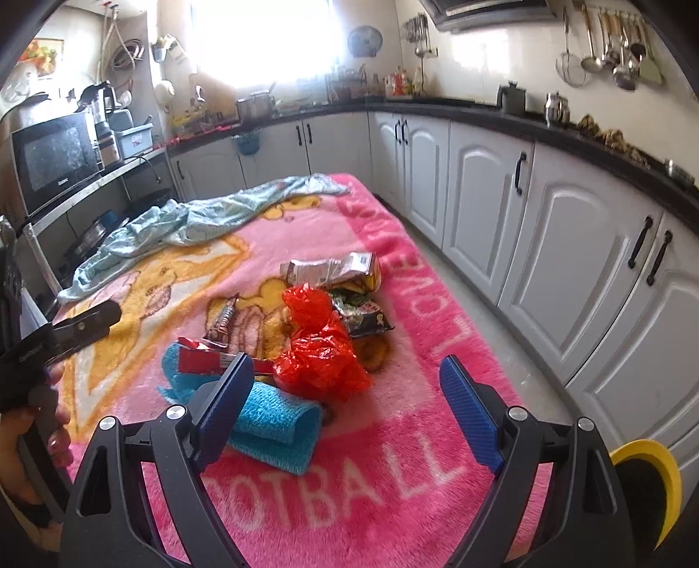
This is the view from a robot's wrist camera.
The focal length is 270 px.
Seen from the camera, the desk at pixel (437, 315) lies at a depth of 275mm.
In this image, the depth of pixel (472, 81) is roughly 1112mm.
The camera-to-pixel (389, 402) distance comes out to 207mm.
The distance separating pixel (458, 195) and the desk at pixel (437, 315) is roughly 833mm.
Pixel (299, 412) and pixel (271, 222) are 403mm apart.
